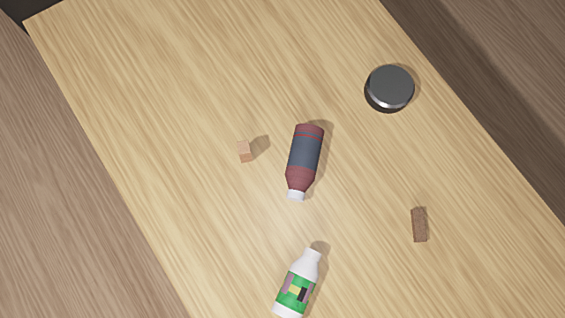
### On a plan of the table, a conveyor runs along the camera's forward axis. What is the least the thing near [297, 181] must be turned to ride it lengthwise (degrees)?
8

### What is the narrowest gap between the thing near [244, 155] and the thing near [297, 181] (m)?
0.06

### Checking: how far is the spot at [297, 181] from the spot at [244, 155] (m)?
0.10

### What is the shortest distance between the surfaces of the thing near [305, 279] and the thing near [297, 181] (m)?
0.07

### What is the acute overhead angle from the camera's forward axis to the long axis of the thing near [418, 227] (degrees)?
6

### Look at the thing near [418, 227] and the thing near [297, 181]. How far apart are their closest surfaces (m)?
0.17

